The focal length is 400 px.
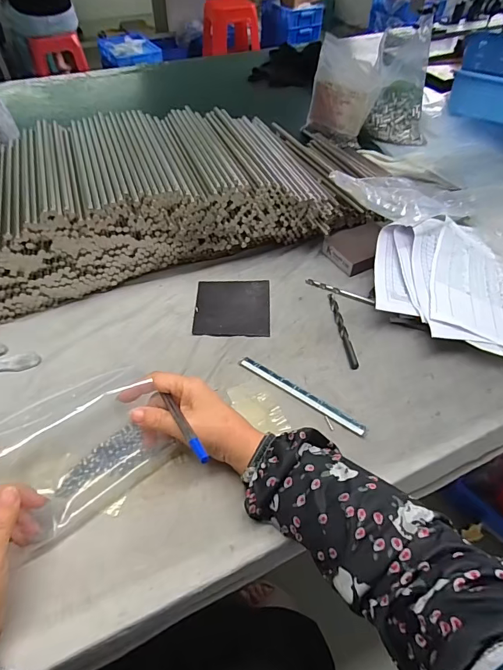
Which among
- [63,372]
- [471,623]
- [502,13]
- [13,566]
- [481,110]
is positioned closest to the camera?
[471,623]

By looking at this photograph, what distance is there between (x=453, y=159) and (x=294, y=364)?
1.970 ft

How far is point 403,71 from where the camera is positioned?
2.692 feet

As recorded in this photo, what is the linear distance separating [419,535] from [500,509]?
87.4 cm

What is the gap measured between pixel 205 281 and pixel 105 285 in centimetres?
13.6

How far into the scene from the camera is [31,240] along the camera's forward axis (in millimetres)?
443

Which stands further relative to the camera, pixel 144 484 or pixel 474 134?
pixel 474 134

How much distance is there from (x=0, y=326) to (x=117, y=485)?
0.28 metres

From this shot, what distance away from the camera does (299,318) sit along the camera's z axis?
0.53 metres

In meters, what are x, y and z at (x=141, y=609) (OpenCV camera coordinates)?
(-0.087, 0.217, 0.316)

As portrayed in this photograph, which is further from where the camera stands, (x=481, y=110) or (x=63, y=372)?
(x=481, y=110)

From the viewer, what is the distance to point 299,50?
44.04 inches

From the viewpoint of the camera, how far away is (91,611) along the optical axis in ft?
1.04

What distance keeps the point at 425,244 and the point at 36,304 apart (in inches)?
20.77

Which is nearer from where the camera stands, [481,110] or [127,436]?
[127,436]

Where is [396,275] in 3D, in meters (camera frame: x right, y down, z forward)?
(0.191, -0.079, 0.529)

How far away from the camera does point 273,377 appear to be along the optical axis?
46.4 centimetres

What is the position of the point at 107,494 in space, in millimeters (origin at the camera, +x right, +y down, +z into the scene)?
(-135, 150, 376)

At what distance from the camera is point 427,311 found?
0.49 metres

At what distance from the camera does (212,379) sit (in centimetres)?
46.1

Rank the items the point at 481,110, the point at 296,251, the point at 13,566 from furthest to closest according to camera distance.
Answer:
1. the point at 481,110
2. the point at 296,251
3. the point at 13,566

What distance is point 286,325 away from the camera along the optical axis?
51.8 cm
